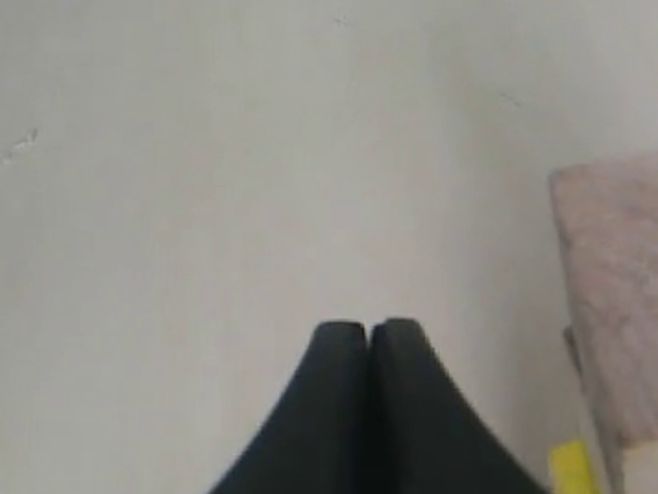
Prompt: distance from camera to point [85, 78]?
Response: I'd estimate 569 mm.

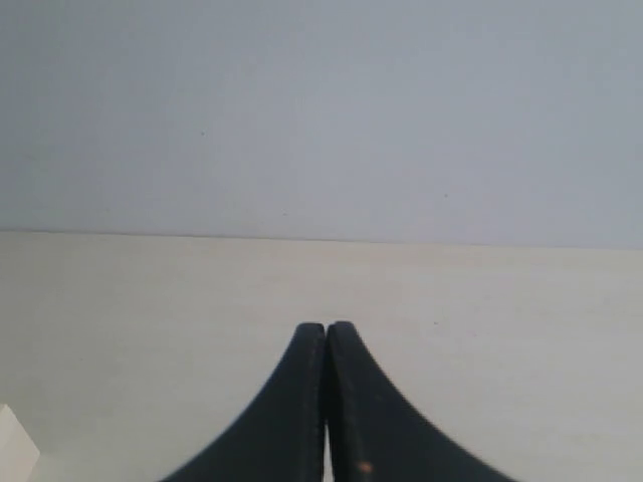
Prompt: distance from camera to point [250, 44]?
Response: I'd estimate 528 mm.

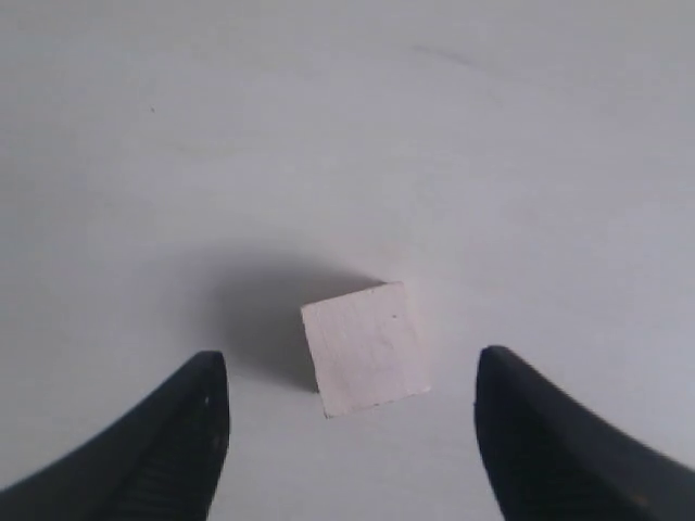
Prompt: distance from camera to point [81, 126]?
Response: I'd estimate 231 mm.

